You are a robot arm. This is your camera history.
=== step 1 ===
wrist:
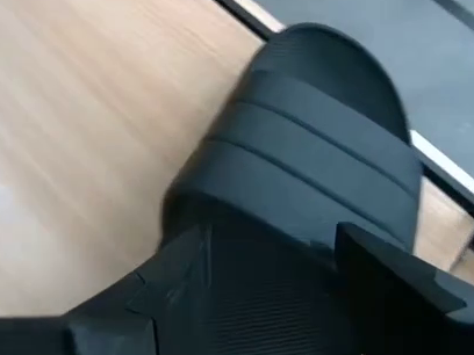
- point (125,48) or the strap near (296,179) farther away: point (125,48)
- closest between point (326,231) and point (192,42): point (326,231)
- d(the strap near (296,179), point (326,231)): 2.2 centimeters
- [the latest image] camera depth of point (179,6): 23.6 centimeters
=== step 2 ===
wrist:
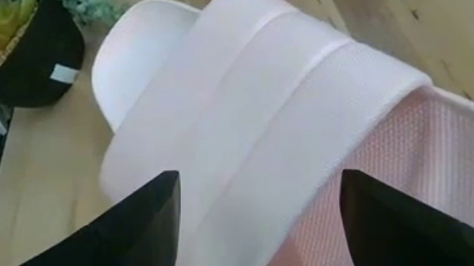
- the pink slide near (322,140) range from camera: 10.7 centimeters
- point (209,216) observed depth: 12.2 centimeters
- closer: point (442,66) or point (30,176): point (442,66)
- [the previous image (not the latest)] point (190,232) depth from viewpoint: 9.7 centimeters
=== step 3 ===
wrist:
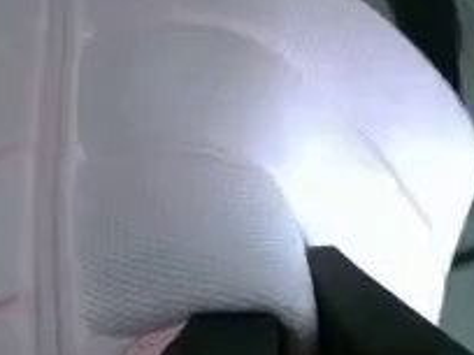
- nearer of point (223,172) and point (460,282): point (223,172)
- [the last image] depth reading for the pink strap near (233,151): 10.5 centimeters
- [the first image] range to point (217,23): 23.6 centimeters
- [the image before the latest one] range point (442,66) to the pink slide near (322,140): 7.2 centimeters
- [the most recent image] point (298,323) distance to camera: 9.0 centimeters
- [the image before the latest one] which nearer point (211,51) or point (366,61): point (366,61)
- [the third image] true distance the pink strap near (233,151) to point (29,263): 3.1 centimeters
